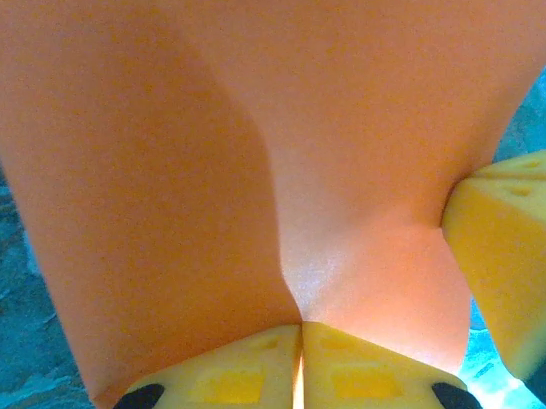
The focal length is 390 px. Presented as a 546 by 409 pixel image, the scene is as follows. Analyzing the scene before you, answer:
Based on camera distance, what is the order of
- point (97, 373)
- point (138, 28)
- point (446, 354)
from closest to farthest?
point (138, 28)
point (97, 373)
point (446, 354)

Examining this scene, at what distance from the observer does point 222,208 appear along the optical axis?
68 mm

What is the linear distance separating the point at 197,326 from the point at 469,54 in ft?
0.25

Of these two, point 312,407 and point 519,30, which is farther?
point 519,30

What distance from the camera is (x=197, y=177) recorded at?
6.4 centimetres

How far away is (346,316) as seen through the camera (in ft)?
0.32

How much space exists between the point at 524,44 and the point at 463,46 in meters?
0.02

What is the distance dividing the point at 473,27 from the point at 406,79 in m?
0.02

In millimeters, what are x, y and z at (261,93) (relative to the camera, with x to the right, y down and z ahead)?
(-2, -18, 62)

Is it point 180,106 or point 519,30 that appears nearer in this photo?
point 180,106

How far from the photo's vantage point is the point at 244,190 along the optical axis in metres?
0.07

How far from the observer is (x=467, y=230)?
0.282 feet

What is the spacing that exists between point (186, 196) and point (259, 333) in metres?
0.04

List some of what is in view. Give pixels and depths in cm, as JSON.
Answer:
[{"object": "orange paper", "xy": [264, 137], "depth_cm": 6.5}]

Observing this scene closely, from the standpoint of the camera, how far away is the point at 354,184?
7.8 cm

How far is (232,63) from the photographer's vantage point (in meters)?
0.06

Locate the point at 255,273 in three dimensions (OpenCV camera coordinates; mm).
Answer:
(-3, 14, 78)

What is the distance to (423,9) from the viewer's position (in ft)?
0.22
